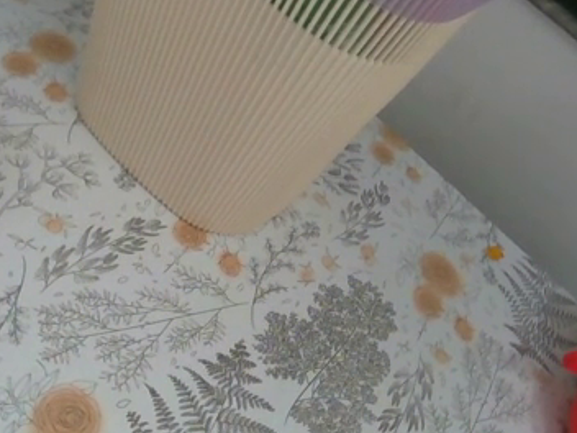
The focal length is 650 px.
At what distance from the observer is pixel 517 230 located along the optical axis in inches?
32.35

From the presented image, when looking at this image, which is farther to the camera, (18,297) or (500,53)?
(500,53)

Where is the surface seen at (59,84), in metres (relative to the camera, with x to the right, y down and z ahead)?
(-0.190, -0.110, 0.521)

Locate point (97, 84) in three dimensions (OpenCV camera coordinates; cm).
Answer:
(-14.5, -10.0, 47.8)

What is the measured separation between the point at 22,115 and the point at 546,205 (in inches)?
23.35

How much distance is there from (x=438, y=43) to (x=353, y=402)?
0.253m

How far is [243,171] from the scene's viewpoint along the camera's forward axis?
0.449m

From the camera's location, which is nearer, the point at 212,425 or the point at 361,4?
the point at 361,4

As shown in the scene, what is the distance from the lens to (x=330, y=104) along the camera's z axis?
0.398 meters

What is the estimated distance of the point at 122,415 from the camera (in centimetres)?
38.4

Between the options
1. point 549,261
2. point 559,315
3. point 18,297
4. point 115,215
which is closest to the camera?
point 18,297

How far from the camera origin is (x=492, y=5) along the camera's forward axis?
72.6cm

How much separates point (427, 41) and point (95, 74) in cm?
24.3

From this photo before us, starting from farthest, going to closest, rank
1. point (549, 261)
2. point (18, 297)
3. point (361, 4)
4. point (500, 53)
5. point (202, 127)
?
1. point (549, 261)
2. point (500, 53)
3. point (202, 127)
4. point (18, 297)
5. point (361, 4)

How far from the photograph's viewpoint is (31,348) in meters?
0.380

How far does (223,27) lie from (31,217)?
0.188m

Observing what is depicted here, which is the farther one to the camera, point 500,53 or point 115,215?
point 500,53

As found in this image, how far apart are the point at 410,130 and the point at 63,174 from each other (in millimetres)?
500

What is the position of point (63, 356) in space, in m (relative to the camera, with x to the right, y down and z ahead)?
(-0.141, 0.088, 0.387)

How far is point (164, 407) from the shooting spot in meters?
0.401

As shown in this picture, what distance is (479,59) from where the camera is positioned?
0.761 m

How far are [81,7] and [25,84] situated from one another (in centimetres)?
12.8

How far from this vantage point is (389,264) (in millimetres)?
581
